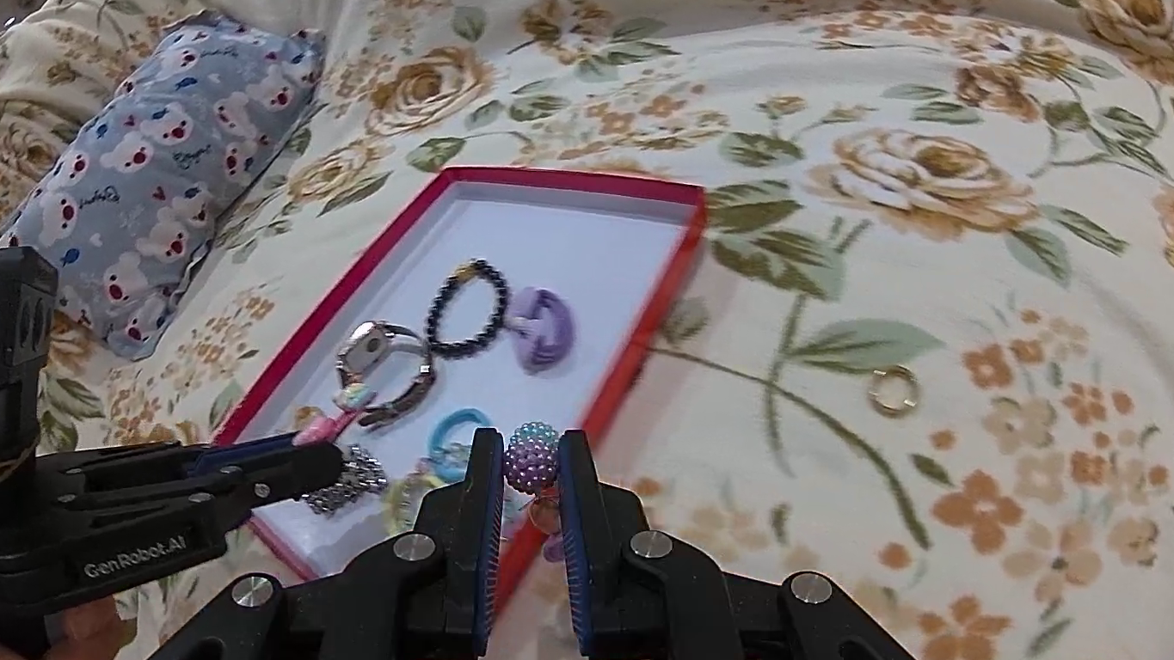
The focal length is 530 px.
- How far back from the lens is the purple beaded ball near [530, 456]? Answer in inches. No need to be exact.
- It's roughly 5 in from the lens.
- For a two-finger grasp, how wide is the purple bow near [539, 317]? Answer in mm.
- Looks like 33 mm.
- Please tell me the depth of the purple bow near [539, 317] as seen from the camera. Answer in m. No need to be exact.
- I'd estimate 0.29 m.
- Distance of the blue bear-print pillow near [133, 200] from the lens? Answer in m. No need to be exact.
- About 0.52 m.
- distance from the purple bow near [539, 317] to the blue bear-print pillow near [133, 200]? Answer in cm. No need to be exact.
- approx 56 cm
